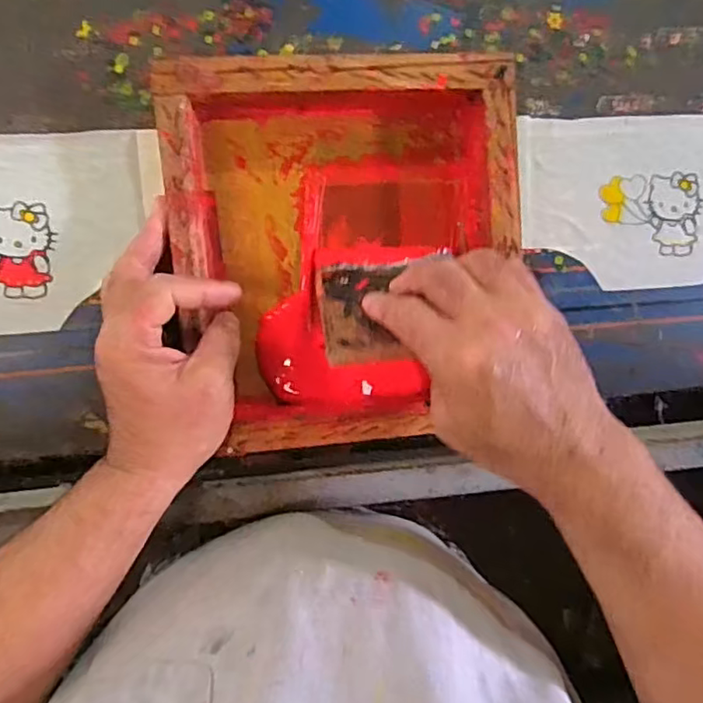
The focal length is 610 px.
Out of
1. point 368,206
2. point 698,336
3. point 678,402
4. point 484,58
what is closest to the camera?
point 484,58

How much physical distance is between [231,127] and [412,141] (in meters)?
0.133

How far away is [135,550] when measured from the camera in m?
0.383

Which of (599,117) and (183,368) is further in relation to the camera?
(599,117)

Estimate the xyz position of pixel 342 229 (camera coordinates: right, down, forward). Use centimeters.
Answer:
(-0.7, -9.0, 44.9)

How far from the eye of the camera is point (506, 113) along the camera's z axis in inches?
16.33

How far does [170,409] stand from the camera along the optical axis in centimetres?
36.2

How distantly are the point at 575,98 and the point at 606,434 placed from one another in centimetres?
27.5

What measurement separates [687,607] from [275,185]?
367 mm

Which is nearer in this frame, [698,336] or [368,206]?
[368,206]

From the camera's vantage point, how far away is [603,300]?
0.482 metres

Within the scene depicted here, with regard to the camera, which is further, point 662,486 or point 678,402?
point 678,402

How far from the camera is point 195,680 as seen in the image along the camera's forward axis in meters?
0.311

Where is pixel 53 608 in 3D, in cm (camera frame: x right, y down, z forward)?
(-16.6, 14.3, 34.0)

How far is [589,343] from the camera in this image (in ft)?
1.603

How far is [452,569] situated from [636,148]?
0.347 metres

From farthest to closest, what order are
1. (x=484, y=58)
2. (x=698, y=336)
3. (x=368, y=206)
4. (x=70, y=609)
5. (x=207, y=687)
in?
(x=698, y=336), (x=368, y=206), (x=484, y=58), (x=70, y=609), (x=207, y=687)

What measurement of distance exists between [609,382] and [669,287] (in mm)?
90

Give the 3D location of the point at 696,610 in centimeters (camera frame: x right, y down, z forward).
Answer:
(17.9, 13.4, 31.6)

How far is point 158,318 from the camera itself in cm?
36.4

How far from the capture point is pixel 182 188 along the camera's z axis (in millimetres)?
392

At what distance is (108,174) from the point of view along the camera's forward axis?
42.4cm

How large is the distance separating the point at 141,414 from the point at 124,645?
5.33 inches
